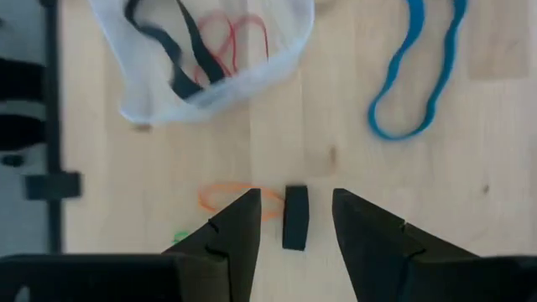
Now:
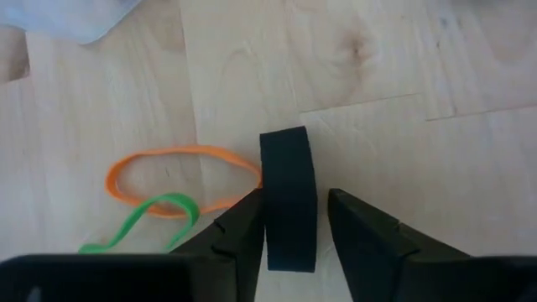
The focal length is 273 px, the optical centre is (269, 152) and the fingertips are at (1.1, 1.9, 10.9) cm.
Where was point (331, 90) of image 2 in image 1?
[321, 169]
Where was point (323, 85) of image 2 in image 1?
[317, 166]
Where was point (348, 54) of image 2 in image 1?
[328, 154]
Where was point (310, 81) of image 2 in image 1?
[311, 164]
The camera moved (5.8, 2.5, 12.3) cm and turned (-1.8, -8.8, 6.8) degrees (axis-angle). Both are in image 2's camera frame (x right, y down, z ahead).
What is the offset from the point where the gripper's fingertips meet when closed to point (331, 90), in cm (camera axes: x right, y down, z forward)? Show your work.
Same point in image 1: (321, 169)
Lens distortion: small
Corrected for the turn = (321, 169) rotated by (1.8, 8.8, -6.8) degrees = (367, 152)
Shift in y = 152 - 90 = 62 px
Pixels from centre = 152 - 152 = 0 px
Depth = (focal length × move down - pixels from centre × move ahead) / shift = (273 × 2.5 - 0 × 12.3) / 62 = (682.5 - 0) / 62 = 682.5 / 62 = 11.0 cm
Right of the camera = (x - centre x) × depth / focal length = (331 - 269) × 11.0 / 273 = 2.5 cm
Down from the camera = (y - centre y) × depth / focal length = (90 - 152) × 11.0 / 273 = -2.5 cm
From the fingertips = (right, down, depth) - fingertips = (2.5, -2.5, 11.0) - (1.1, 1.9, 10.9) = (1.4, -4.4, 0.1) cm
If I closed now, would that point be between the fingertips? no
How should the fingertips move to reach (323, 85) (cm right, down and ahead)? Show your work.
Same point in image 1: (317, 166)
Lens distortion: small
Corrected for the turn = (317, 166) rotated by (1.8, 8.8, -6.8) degrees = (363, 149)
Shift in y = 149 - 85 = 64 px
Pixels from centre = 149 - 152 = -3 px
Depth = (focal length × move down - pixels from centre × move ahead) / shift = (273 × 2.5 - (-3) × 12.3) / 64 = (682.5 - (-36.9)) / 64 = 719.4 / 64 = 11.2 cm
Right of the camera = (x - centre x) × depth / focal length = (323 - 269) × 11.2 / 273 = 2.2 cm
Down from the camera = (y - centre y) × depth / focal length = (85 - 152) × 11.2 / 273 = -2.7 cm
From the fingertips = (right, down, depth) - fingertips = (2.2, -2.7, 11.2) - (1.1, 1.9, 10.9) = (1.1, -4.6, 0.3) cm
If I closed now, would that point be between the fingertips? no
